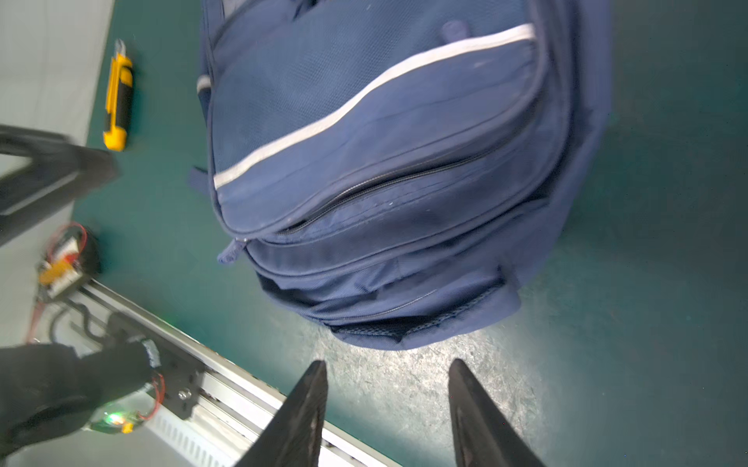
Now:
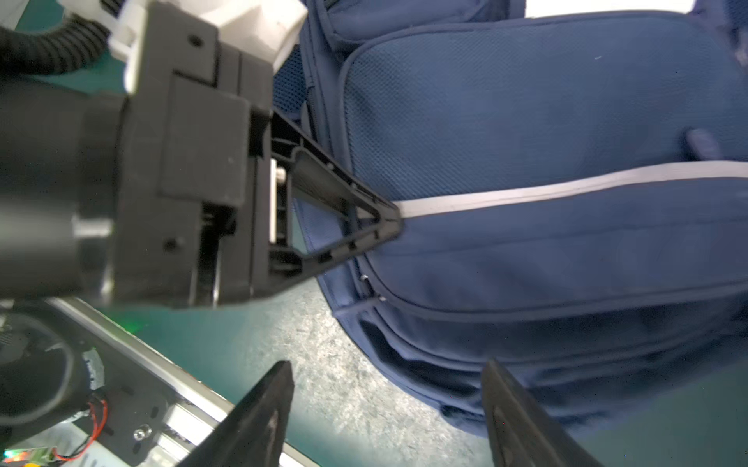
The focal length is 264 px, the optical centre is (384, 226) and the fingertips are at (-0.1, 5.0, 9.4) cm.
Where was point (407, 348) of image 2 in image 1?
[277, 278]
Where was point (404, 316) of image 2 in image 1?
[265, 250]
